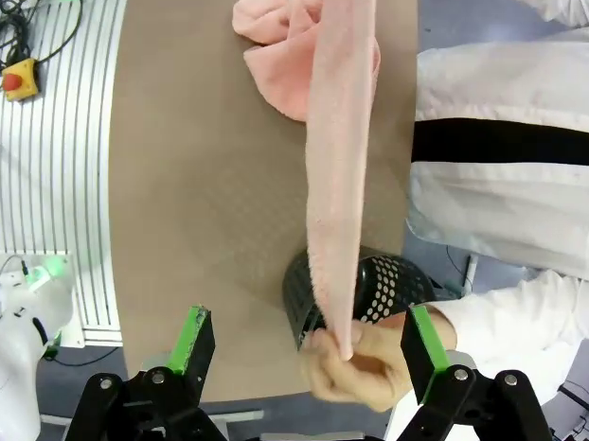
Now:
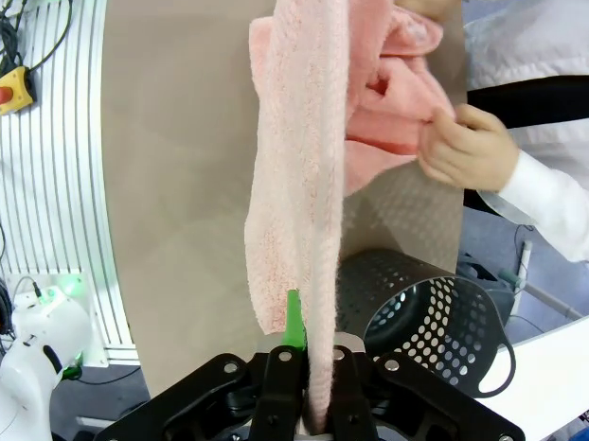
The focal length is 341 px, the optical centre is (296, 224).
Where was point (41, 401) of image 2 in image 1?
[31, 367]
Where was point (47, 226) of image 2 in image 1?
[39, 209]
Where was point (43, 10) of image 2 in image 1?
[54, 9]
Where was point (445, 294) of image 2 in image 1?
[390, 280]
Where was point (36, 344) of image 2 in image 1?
[26, 316]
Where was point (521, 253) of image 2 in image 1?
[466, 267]
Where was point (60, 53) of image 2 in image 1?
[67, 51]
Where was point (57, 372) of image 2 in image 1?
[43, 344]
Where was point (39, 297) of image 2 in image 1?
[26, 275]
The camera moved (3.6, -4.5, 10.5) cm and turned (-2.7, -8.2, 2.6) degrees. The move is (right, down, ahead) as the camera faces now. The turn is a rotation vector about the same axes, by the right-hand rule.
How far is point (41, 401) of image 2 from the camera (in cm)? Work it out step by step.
Match in image 1: (31, 367)
Lens distortion: too large to triangulate
Depth ≈ 39.8 cm
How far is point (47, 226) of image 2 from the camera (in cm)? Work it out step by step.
Match in image 1: (39, 209)
Lens distortion: too large to triangulate
Depth ≈ 58.8 cm
